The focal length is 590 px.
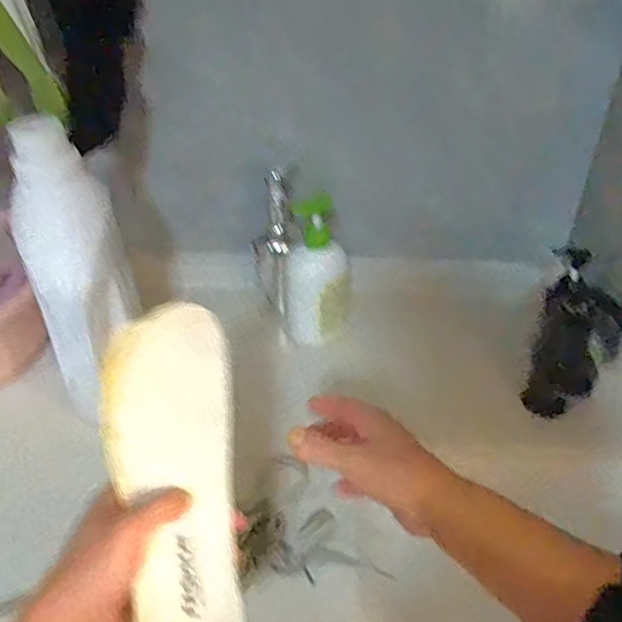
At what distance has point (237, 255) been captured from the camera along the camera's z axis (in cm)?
86.5

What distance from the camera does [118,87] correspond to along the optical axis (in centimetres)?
67.5

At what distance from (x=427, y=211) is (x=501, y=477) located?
1.267ft

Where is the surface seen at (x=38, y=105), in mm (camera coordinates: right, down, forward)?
(-280, -211, 605)

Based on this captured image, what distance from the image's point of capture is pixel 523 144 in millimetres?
771

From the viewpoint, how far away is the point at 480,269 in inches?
34.83

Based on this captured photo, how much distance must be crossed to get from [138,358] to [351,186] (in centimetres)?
53.6

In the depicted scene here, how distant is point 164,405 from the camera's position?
0.40 m

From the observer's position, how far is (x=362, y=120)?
0.82 m

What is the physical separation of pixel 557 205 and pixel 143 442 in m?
0.64

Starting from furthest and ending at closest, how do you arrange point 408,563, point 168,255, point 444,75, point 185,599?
point 168,255
point 444,75
point 408,563
point 185,599

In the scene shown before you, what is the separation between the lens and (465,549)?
0.36 m

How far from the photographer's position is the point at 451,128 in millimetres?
803

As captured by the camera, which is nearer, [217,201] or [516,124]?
[516,124]

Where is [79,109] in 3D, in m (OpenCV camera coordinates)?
(-0.253, -0.219, 0.643)

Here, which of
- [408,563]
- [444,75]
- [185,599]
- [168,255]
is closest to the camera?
[185,599]

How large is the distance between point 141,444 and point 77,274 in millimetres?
256

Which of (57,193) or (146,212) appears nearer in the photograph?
(57,193)

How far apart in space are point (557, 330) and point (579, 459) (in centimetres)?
16.1

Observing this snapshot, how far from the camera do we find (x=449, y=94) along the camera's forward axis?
0.77 meters

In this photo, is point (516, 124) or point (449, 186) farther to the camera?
point (449, 186)

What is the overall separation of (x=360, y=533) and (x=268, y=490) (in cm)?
10.2

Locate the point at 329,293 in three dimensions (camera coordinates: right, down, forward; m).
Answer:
(0.024, -0.023, 0.754)
